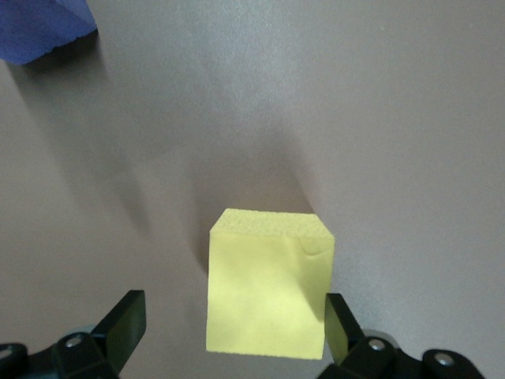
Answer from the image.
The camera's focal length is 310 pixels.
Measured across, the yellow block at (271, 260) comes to 5.8 centimetres.
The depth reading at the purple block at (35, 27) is 16.9 centimetres.
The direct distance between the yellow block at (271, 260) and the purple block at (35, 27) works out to 18.1 centimetres.
